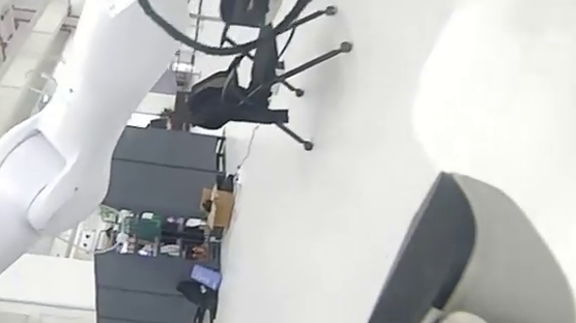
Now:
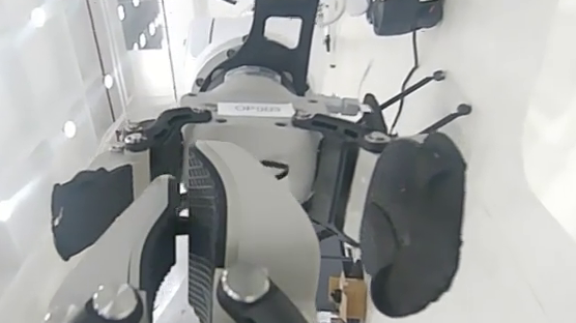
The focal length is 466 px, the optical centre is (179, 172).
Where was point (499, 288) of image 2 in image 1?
[344, 208]
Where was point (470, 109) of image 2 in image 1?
[351, 48]
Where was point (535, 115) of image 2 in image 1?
[435, 65]
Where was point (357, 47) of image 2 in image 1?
out of view
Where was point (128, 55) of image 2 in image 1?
out of view
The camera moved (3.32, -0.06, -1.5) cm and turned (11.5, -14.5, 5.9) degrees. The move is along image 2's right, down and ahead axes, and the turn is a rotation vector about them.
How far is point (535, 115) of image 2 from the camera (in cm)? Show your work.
In image 1: (435, 65)
Lens distortion: small
Without the rotation = (435, 65) rotated by (-11.5, 14.5, -5.9) degrees = (594, 113)
Parallax in x = 594 - 535 = 59 px
Pixels from centre = 594 - 179 = 415 px
Depth = (focal length * move right - pixels from centre * move ahead) / parallax = (466 * 3.32 - 415 * (-1.5)) / 59 = (1547.12 - (-622.5)) / 59 = 2169.62 / 59 = 36.8 cm
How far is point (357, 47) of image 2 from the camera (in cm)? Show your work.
In image 1: out of view, so can't triangulate
Depth by eye ~ 424.3 cm
